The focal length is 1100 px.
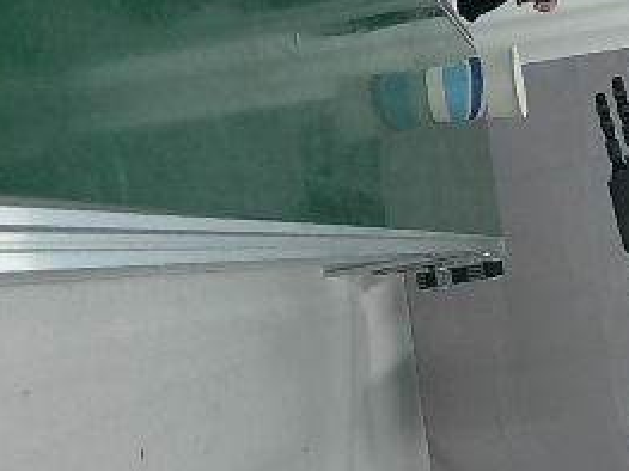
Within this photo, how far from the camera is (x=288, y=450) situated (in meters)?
1.11

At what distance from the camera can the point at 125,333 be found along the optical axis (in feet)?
2.69

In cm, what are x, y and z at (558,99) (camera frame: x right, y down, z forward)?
(37.6, -21.1, 167.1)

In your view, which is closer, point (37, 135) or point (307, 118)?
point (37, 135)

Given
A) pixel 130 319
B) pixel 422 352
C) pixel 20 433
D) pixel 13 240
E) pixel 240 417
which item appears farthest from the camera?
pixel 422 352

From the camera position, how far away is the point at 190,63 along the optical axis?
1.470 feet

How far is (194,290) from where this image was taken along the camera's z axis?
0.95 meters

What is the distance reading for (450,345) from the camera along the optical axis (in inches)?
67.84

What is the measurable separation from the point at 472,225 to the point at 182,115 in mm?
787

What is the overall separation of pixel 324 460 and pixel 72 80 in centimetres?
91.8

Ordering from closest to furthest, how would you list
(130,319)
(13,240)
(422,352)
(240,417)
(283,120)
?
(13,240) < (283,120) < (130,319) < (240,417) < (422,352)

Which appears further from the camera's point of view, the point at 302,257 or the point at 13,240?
the point at 302,257

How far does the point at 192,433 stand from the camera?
904 millimetres

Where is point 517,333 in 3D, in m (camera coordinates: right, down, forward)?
(0.312, 0.152, 1.689)

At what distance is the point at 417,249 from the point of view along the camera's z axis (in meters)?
0.87

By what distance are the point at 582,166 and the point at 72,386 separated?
43.01 inches

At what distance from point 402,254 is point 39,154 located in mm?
507

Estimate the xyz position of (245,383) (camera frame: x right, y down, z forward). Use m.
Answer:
(-0.060, 0.133, 1.025)

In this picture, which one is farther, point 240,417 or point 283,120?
point 240,417

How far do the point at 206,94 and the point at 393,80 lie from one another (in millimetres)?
432

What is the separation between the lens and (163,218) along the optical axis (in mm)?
405

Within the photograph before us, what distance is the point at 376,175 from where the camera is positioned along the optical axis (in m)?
0.77

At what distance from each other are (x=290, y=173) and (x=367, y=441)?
0.88 m
